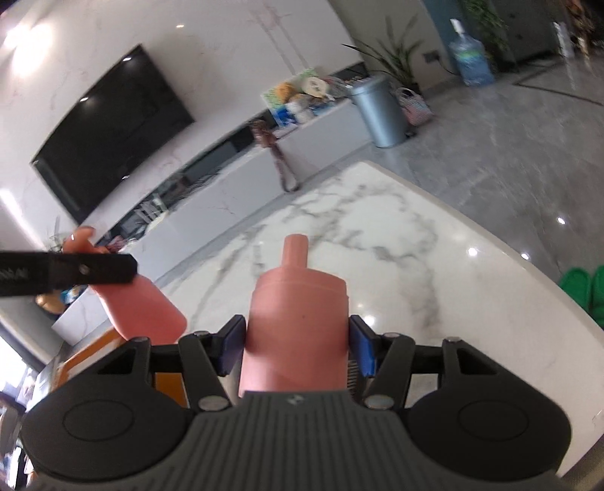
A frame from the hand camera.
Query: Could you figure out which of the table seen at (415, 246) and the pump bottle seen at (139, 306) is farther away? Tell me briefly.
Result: It's the table.
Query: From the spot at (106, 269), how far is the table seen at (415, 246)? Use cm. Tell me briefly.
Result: About 30.4 cm apart.
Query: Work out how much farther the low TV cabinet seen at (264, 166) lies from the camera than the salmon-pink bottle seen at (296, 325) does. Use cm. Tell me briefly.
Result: Something like 154.4 cm.
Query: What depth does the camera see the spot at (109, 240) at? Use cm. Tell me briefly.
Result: Close to 189.2 cm.
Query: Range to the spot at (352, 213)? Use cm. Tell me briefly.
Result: Close to 42.7 cm.
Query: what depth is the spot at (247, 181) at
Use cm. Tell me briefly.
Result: Maybe 167.7 cm.
